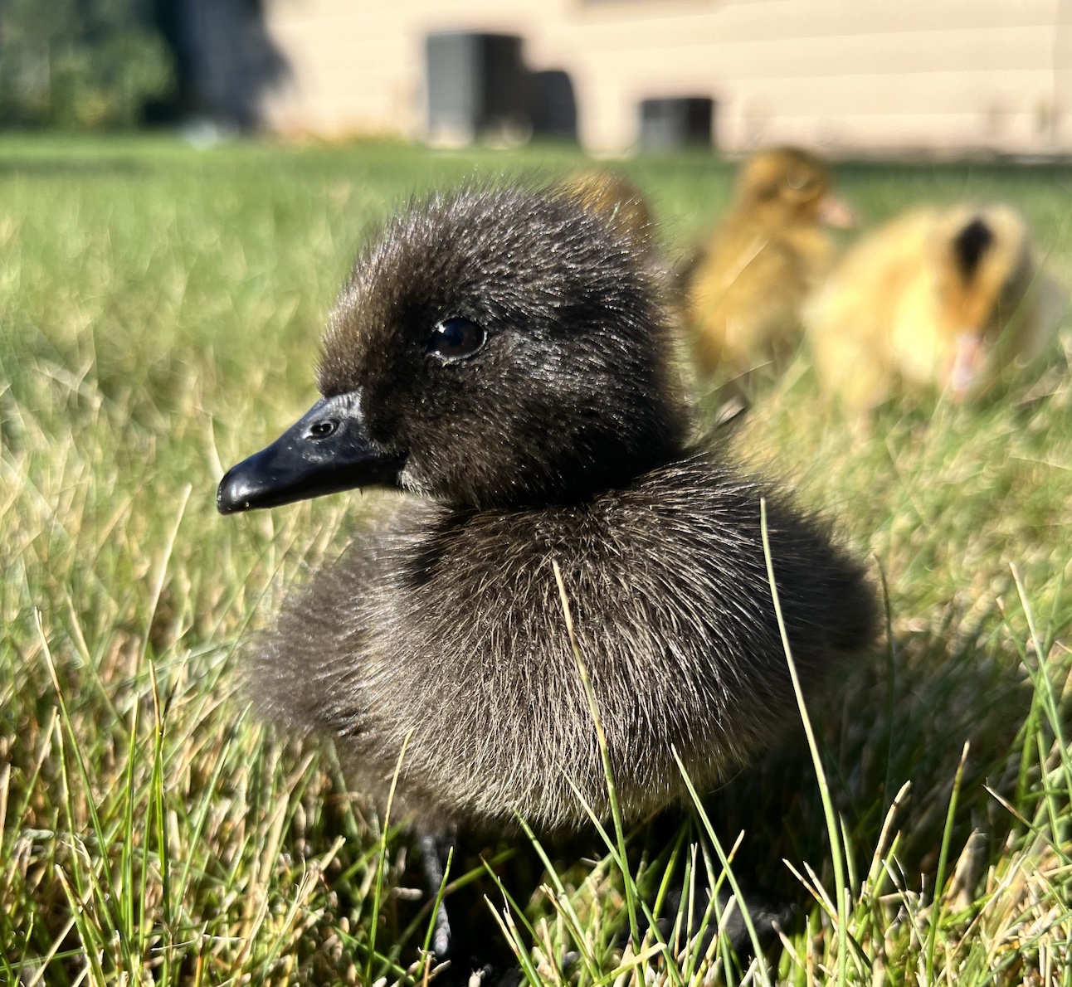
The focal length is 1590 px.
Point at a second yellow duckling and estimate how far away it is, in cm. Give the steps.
Pixel: (763, 263)
Edges: (709, 374), (806, 151)
Span in pixels = sqrt((806 - 709)^2 + (374 - 151)^2) = 243 px
True span ≈ 11.0 cm
Depth = focal length * true span / span in pixels = 1590 * 11.0 / 243 = 72.0 cm
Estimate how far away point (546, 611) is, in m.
0.33
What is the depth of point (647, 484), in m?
0.34
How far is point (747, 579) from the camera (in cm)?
33.4
